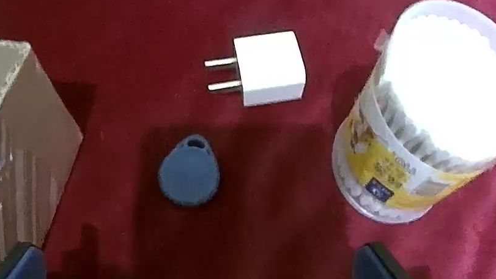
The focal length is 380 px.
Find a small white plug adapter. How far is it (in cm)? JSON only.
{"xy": [267, 68], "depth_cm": 16.5}
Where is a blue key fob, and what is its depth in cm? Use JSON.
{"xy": [189, 169], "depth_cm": 16.8}
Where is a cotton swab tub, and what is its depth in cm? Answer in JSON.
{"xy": [441, 110], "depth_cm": 9.6}
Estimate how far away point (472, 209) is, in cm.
15.1
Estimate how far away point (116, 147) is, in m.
0.178
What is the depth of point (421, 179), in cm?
11.0
